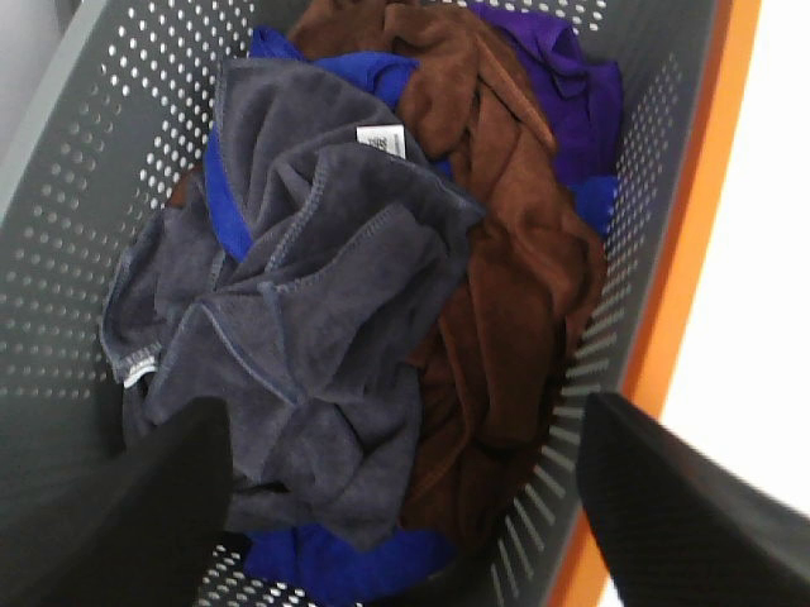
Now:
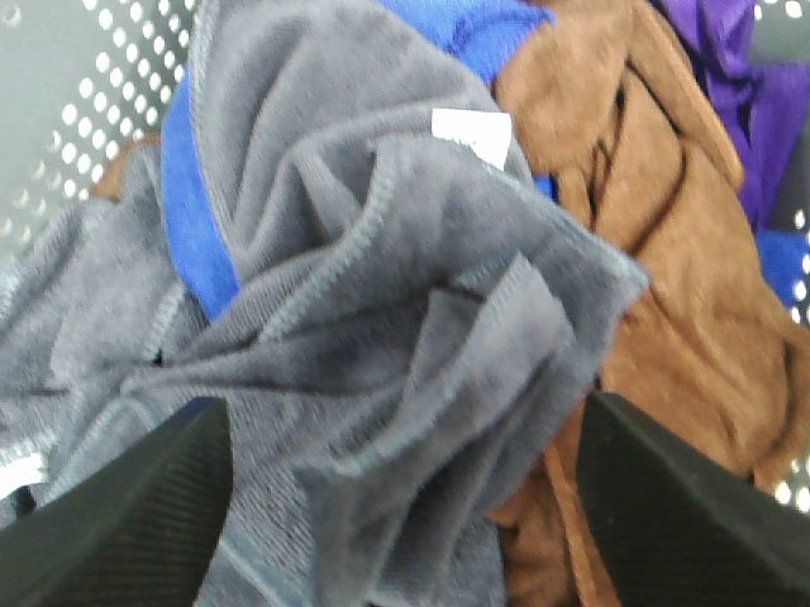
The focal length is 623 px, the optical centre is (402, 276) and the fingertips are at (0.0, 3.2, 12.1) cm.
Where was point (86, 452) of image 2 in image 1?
[178, 337]
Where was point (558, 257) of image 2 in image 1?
[432, 204]
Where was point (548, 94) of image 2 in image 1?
[428, 108]
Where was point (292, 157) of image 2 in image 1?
[274, 166]
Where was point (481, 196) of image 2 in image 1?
[388, 174]
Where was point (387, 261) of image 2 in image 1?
[331, 217]
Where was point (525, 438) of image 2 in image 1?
[422, 309]
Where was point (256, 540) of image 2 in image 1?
[269, 369]
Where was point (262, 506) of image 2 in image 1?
[271, 352]
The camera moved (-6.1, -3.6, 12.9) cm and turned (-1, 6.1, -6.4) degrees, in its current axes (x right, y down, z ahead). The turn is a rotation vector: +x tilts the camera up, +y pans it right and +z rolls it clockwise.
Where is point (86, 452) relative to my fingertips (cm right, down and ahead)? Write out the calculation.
Match in image 1: (178, 337)
Lens distortion: small
With the camera's turn undone = (178, 337) rotated by (1, -6.1, 6.4) degrees = (95, 298)
Parallax in y = 298 − 452 = -154 px
Pixels from centre = 298 − 276 = 22 px
Depth = (focal length × move down − pixels from centre × move ahead) ÷ parallax = (623 × (-3.6) − 22 × 12.9) ÷ (-154) = (-2242.8 − 283.8) ÷ (-154) = -2526.6 ÷ (-154) = 16.4 cm
Right of the camera = (x − centre x) × depth ÷ focal length = (86 − 402) × 16.4 ÷ 623 = -8.3 cm
Down from the camera = (y − centre y) × depth ÷ focal length = (452 − 276) × 16.4 ÷ 623 = 4.6 cm
From the fingertips = (right, down, depth) − fingertips = (-8.3, 4.6, 16.4) − (0.0, 3.2, 12.1) = (-8.3, 1.4, 4.3) cm
Between the fingers? no
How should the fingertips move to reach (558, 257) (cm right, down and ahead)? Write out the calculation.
Match in image 1: (432, 204)
Lens distortion: small
With the camera's turn undone = (432, 204) rotated by (1, -6.1, 6.4) degrees = (374, 193)
Parallax in x = 374 − 558 = -184 px
Pixels from centre = 374 − 402 = -28 px
Depth = (focal length × move right − pixels from centre × move ahead) ÷ parallax = (623 × (-6.1) − (-28) × 12.9) ÷ (-184) = (-3800.3 − (-361.2)) ÷ (-184) = -3439.1 ÷ (-184) = 18.7 cm
Right of the camera = (x − centre x) × depth ÷ focal length = (558 − 402) × 18.7 ÷ 623 = 4.7 cm
Down from the camera = (y − centre y) × depth ÷ focal length = (257 − 276) × 18.7 ÷ 623 = -0.6 cm
From the fingertips = (right, down, depth) − fingertips = (4.7, -0.6, 18.7) − (0.0, 3.2, 12.1) = (4.7, -3.8, 6.6) cm
Between the fingers? no
